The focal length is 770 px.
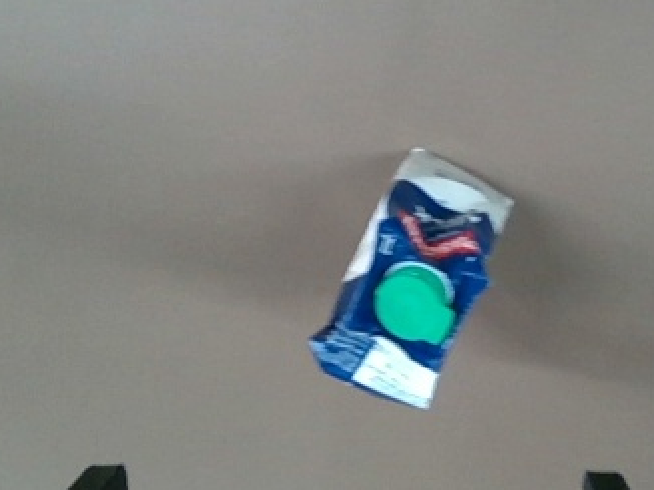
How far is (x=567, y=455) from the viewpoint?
1.786 ft

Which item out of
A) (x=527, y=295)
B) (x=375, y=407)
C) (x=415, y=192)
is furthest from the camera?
(x=375, y=407)

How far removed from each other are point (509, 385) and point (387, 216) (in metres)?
0.240

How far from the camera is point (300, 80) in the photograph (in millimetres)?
526

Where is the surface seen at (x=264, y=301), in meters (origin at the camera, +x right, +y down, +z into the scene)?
(-0.044, 0.041, 0.576)

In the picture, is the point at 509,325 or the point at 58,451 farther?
the point at 58,451

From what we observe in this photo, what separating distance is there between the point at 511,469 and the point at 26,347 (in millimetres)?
388

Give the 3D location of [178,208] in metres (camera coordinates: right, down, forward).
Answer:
(-0.106, -0.027, 0.574)

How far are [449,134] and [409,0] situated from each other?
9.1cm

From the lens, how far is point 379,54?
19.92 inches

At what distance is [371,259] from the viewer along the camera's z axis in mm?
347

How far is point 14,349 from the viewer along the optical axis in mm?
644

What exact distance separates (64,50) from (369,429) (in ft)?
1.155

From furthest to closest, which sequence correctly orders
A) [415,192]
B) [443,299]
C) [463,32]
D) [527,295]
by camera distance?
[527,295], [463,32], [415,192], [443,299]

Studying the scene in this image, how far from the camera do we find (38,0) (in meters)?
0.561

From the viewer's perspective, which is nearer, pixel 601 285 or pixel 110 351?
pixel 601 285

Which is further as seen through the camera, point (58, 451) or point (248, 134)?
point (58, 451)

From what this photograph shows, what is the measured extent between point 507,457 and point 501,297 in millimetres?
122

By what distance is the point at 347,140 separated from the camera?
0.527 metres

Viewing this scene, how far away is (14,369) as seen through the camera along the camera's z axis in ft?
2.130

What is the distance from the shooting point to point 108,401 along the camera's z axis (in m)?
0.634

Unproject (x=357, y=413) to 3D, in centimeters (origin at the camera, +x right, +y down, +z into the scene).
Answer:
(2.4, 12.5, 57.9)

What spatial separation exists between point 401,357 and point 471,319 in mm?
202
